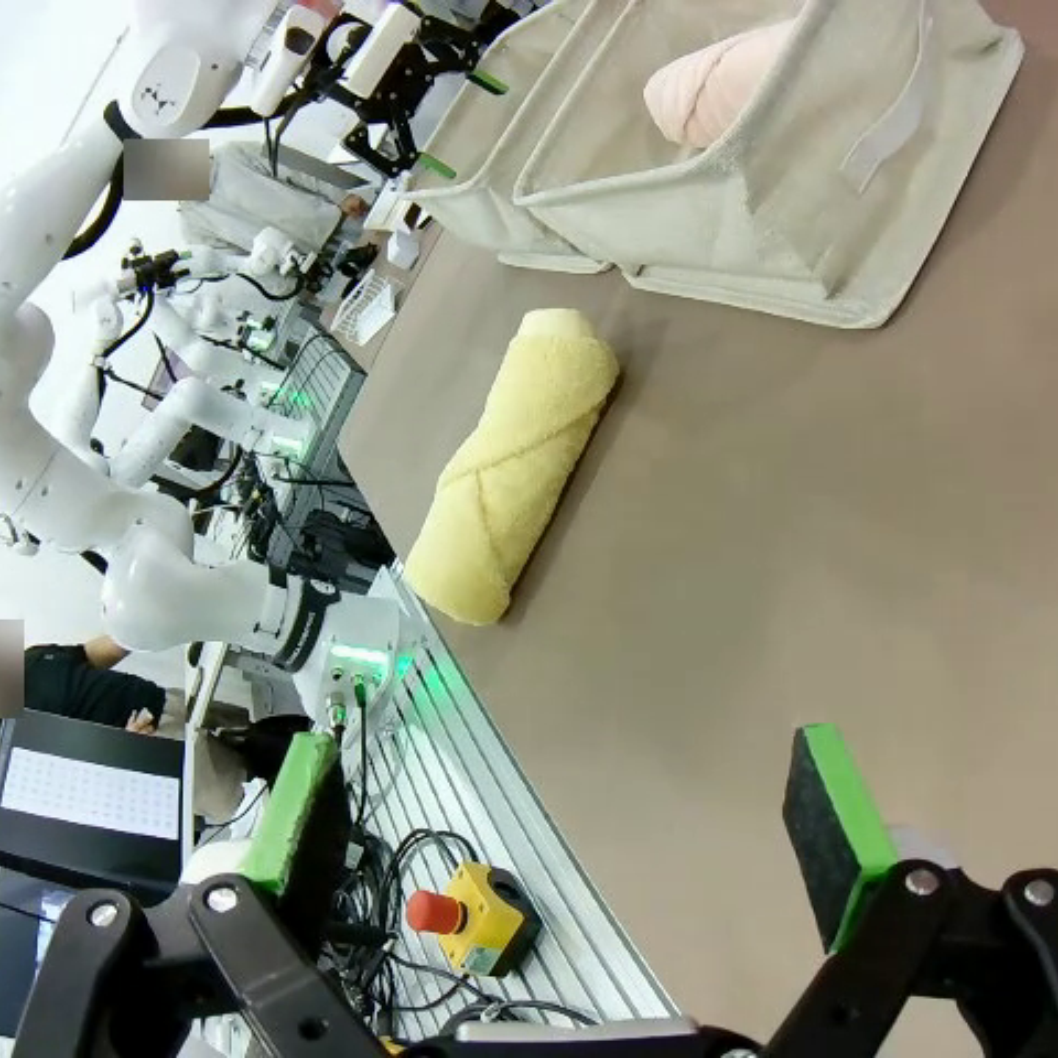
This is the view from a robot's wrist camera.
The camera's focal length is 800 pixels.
What is the longest measurement of the yellow towel?
a: 13.4 inches b: 20.7 inches c: 8.7 inches
Answer: c: 8.7 inches
check: width of the yellow towel < 6 inches?
a: No b: Yes
Answer: b: Yes
Say how far the red emergency button at (452, 909) is from the basket at (801, 219).
a: 33.5 inches b: 22.7 inches
Answer: b: 22.7 inches
